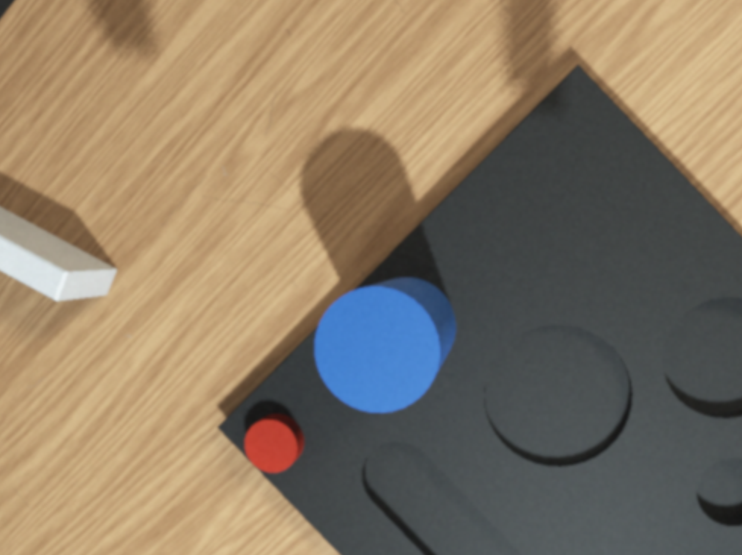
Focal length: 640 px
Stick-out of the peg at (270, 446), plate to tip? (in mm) 9
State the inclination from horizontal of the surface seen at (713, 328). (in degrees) 0
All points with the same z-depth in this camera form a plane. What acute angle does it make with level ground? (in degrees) 12
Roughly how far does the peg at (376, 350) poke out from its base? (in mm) 58
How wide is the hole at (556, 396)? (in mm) 54
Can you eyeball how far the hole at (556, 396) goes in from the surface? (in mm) 4
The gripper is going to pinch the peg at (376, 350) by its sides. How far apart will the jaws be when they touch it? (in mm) 37
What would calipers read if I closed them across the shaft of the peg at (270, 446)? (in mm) 21
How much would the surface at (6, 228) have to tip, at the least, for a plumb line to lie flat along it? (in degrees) 0
